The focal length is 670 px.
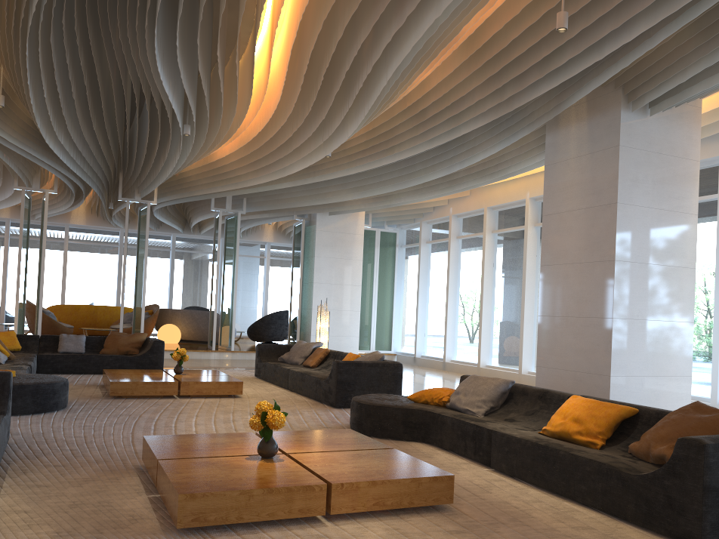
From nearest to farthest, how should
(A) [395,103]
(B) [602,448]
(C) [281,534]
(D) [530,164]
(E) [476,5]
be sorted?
(C) [281,534] < (B) [602,448] < (E) [476,5] < (A) [395,103] < (D) [530,164]

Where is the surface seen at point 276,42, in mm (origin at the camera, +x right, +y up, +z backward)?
(-1172, 3192, -9652)

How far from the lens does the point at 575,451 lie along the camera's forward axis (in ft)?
14.1

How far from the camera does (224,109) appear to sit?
1072 cm

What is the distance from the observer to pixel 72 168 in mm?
12144

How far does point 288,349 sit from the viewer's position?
11.5m

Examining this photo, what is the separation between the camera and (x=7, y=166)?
12.8 meters

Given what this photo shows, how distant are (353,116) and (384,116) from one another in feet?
3.30

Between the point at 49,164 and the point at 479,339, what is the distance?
8.81m

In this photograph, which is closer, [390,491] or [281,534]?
[281,534]

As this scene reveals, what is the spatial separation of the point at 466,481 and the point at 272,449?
1447 millimetres

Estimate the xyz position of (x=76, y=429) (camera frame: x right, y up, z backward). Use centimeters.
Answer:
(-255, -144, -604)

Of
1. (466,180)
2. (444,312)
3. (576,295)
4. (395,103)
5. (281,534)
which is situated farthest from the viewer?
(444,312)

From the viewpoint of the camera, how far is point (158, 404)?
25.5 feet

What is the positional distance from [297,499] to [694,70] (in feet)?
17.3

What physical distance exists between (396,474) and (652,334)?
4634mm

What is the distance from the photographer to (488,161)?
11.0 m

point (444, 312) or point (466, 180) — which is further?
point (444, 312)

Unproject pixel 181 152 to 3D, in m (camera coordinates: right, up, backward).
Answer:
(-3.06, 2.00, -11.76)

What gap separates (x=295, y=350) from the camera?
36.1ft

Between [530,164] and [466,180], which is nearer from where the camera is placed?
[530,164]

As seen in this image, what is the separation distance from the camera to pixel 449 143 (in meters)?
10.3

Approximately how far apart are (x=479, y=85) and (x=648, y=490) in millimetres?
5249
